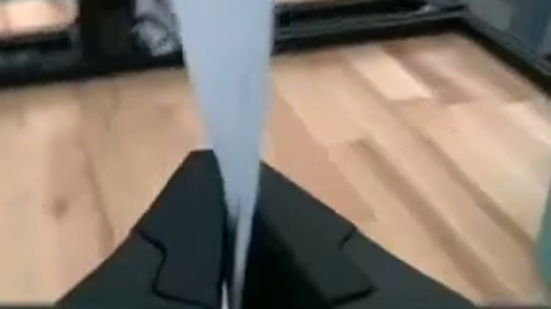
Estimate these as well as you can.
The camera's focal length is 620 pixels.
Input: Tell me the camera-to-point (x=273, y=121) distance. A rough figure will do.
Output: 51 cm.
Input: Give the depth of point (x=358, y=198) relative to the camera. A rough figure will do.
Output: 46 cm.
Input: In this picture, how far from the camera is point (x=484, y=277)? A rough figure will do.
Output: 41 cm.
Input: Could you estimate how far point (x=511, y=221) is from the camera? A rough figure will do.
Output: 46 cm.
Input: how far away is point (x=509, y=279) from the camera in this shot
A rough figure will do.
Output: 42 cm.
